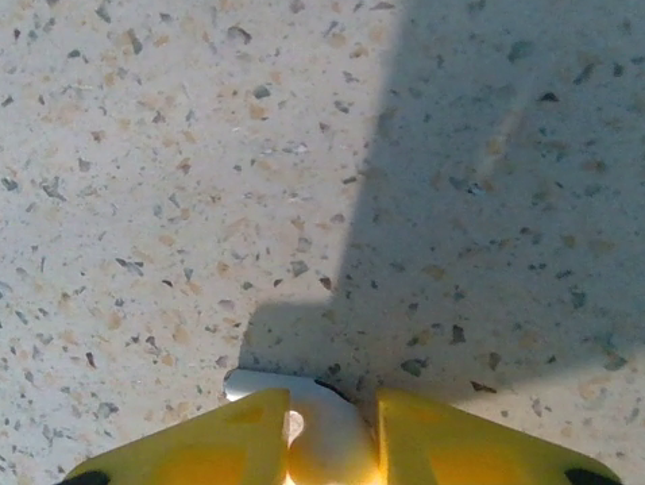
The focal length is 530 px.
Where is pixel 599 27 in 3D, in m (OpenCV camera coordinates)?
(0.039, -0.030, 0.073)

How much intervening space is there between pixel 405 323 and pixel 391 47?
1.81 inches

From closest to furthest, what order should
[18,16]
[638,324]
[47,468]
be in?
[638,324] < [18,16] < [47,468]

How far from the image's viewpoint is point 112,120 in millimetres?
103

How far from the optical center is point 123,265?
0.359 ft

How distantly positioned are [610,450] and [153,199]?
0.092 meters

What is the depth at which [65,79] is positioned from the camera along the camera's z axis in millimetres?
104

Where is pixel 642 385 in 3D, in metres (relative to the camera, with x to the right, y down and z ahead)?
(0.050, 0.022, 0.082)

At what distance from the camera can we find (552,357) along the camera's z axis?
85 mm

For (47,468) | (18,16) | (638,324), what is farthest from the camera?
(47,468)

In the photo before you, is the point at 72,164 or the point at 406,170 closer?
the point at 406,170

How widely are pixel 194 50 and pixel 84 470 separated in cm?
6.9

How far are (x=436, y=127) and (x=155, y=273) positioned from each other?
0.062 meters

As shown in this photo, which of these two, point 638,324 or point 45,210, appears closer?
point 638,324

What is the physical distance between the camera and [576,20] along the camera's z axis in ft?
0.242

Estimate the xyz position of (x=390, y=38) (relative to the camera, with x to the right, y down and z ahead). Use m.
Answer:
(0.011, -0.032, 0.082)

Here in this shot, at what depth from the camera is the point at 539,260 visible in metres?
0.083

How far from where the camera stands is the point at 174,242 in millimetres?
104

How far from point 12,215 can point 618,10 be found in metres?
0.122

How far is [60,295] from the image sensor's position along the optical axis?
0.383 ft

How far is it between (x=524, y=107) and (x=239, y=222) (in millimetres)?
53

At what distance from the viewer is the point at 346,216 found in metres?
0.091
